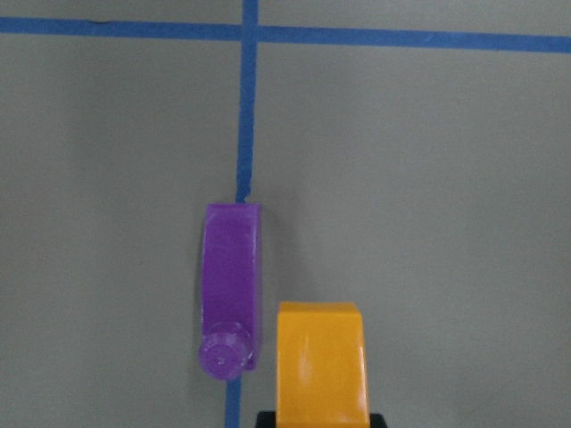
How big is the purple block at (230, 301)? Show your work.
True size ≈ 9.4 cm
Endpoints: (230, 204), (230, 379)
Size in the image = 379 − 204 = 175 px
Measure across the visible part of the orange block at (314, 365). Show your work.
True size ≈ 3.1 cm
Endpoints: (277, 365), (365, 365)
Size in the image = 365 − 277 = 88 px
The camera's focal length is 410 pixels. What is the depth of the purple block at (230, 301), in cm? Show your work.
Depth = focal length × true size / size in the image = 410 × 9.4 / 175 = 22.0 cm
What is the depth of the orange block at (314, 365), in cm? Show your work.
Depth = focal length × true size / size in the image = 410 × 3.1 / 88 = 14.4 cm
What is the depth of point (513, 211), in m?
0.258
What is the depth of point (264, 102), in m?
0.259
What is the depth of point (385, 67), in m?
0.254
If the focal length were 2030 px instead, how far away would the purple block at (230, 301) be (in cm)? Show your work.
Depth = focal length × true size / size in the image = 2030 × 9.4 / 175 = 109.0 cm
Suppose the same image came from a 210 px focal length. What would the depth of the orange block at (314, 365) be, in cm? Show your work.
Depth = focal length × true size / size in the image = 210 × 3.1 / 88 = 7.4 cm
